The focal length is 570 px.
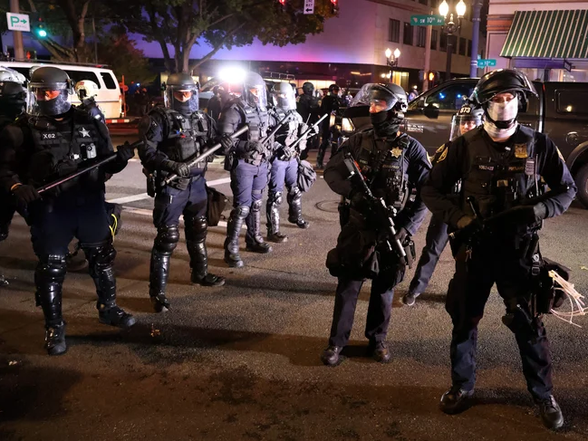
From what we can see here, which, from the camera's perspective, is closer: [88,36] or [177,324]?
[177,324]

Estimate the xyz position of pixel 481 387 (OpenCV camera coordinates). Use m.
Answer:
(1.27, 1.13, 3.87)

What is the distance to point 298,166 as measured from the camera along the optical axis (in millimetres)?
7785

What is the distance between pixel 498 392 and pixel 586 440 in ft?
2.09

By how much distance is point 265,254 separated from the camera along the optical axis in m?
6.99

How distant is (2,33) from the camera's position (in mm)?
29482

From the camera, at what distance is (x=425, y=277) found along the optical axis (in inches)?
217

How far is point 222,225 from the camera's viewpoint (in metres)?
8.29

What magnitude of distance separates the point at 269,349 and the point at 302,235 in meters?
3.48

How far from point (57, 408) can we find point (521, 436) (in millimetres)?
2808

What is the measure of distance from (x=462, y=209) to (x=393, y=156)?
0.73 meters

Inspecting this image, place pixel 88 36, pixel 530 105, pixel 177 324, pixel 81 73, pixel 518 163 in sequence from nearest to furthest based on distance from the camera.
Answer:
1. pixel 518 163
2. pixel 177 324
3. pixel 530 105
4. pixel 81 73
5. pixel 88 36

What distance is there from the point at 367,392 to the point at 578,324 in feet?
7.55

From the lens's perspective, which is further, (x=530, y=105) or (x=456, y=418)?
(x=530, y=105)

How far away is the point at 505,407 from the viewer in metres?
3.60

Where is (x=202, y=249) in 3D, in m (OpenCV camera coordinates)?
(-0.91, 0.29, 5.74)

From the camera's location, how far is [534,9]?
17565 millimetres

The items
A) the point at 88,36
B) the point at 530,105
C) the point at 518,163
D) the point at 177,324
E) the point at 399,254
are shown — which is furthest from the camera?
the point at 88,36

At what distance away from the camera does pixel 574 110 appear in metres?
9.72

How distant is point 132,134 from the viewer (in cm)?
2084

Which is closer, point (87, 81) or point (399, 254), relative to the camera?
point (399, 254)

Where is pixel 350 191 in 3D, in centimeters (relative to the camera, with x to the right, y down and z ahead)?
(39, -20, 394)

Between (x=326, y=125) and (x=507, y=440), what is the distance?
1123 cm
